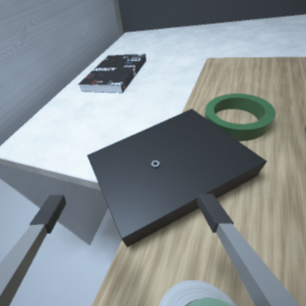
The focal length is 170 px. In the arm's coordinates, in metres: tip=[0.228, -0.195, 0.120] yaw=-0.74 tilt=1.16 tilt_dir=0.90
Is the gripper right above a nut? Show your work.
Nut: at (155, 162)
Where the gripper would land if lowered vertically: (146, 243)
Offset right in the picture ~ 0.021 m
Offset up in the picture ~ 0.092 m
Picture right, in the arm's axes = (cos(yaw), sin(yaw)) = (cos(-0.74), sin(-0.74)) = (0.738, -0.674)
Picture up, in the arm's axes = (-sin(yaw), cos(yaw)) = (0.674, 0.738)
Move = offset right * picture right + offset up * picture up = 0.021 * (0.738, -0.674) + 0.092 * (0.674, 0.738) = (0.078, 0.054) m
Target = tip + move = (0.228, -0.195) + (0.078, 0.054) = (0.306, -0.141) m
Length of the move = sqrt(0.078**2 + 0.054**2) = 0.095 m
Lined up (within 0.02 m)? 0.095 >= 0.02, so no
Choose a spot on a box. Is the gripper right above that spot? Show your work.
Box: at (177, 175)
Where the gripper would land if lowered vertically: (146, 243)
Offset right in the picture ~ 0.046 m
Offset up in the picture ~ 0.069 m
Picture right, in the arm's axes = (cos(yaw), sin(yaw)) = (cos(-0.74), sin(-0.74)) = (0.738, -0.674)
Picture up, in the arm's axes = (-sin(yaw), cos(yaw)) = (0.674, 0.738)
Move = offset right * picture right + offset up * picture up = 0.046 * (0.738, -0.674) + 0.069 * (0.674, 0.738) = (0.080, 0.020) m
Target = tip + move = (0.228, -0.195) + (0.080, 0.020) = (0.308, -0.175) m
Length of the move = sqrt(0.080**2 + 0.020**2) = 0.082 m
Lined up (within 0.02 m)? 0.082 >= 0.02, so no
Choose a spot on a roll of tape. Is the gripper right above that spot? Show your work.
Roll of tape: at (243, 105)
Where the gripper would land if lowered vertically: (146, 243)
Offset right in the picture ~ 0.194 m
Offset up in the picture ~ 0.229 m
Picture right, in the arm's axes = (cos(yaw), sin(yaw)) = (cos(-0.74), sin(-0.74)) = (0.738, -0.674)
Picture up, in the arm's axes = (-sin(yaw), cos(yaw)) = (0.674, 0.738)
Move = offset right * picture right + offset up * picture up = 0.194 * (0.738, -0.674) + 0.229 * (0.674, 0.738) = (0.298, 0.038) m
Target = tip + move = (0.228, -0.195) + (0.298, 0.038) = (0.526, -0.157) m
Length of the move = sqrt(0.298**2 + 0.038**2) = 0.300 m
Lined up (within 0.02 m)? 0.300 >= 0.02, so no
